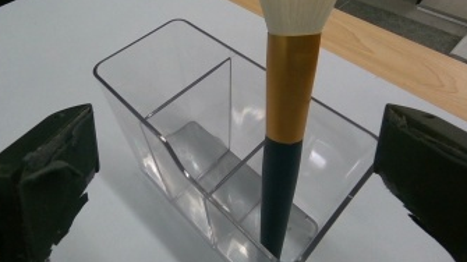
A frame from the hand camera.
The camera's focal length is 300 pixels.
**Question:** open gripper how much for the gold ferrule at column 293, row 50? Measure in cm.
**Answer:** 1.7 cm

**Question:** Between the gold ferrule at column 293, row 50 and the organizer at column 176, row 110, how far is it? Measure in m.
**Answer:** 0.066 m

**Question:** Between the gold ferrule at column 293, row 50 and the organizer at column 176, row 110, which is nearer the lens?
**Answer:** The gold ferrule

